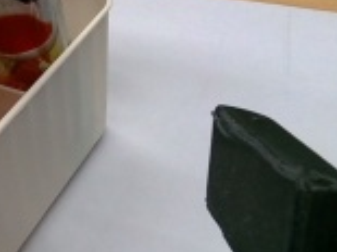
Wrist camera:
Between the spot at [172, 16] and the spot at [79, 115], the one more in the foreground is the spot at [79, 115].
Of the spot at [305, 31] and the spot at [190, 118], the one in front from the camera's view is the spot at [190, 118].
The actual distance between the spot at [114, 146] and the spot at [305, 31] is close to 187 millimetres.
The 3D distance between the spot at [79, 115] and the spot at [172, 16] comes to 190 millimetres.
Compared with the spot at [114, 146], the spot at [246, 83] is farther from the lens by 50 millimetres.
